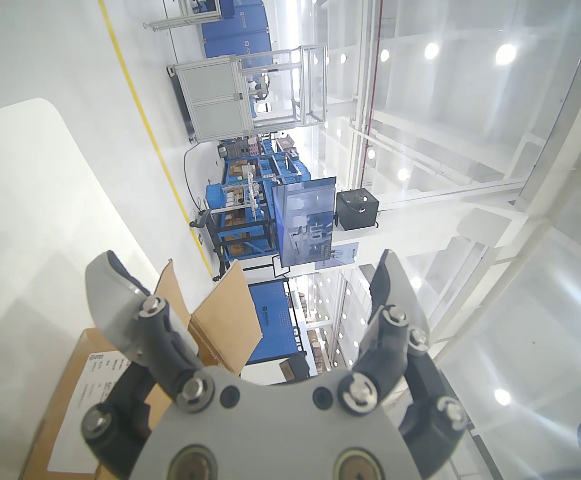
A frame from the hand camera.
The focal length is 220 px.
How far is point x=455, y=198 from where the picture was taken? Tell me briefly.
The distance between the lens and point x=455, y=198 is 14.0 ft.
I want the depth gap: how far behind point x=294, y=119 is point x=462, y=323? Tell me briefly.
The range offset of point x=462, y=323 beyond point x=294, y=119 is 10.0 ft.
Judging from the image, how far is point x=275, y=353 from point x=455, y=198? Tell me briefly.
distance from point x=275, y=353 to point x=455, y=198 is roughly 15.1 ft
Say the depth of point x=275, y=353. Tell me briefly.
The camera sees point x=275, y=353 at a depth of 10.9 ft.
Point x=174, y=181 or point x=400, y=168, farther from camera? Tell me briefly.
Of point x=174, y=181 and point x=400, y=168, the one farther from the camera is point x=400, y=168.
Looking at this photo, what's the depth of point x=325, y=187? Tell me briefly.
Relative to the camera, point x=325, y=187 sits at a depth of 8.9 ft.
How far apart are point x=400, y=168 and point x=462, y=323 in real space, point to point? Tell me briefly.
Point x=400, y=168 and point x=462, y=323 sit about 17.3 ft from each other.
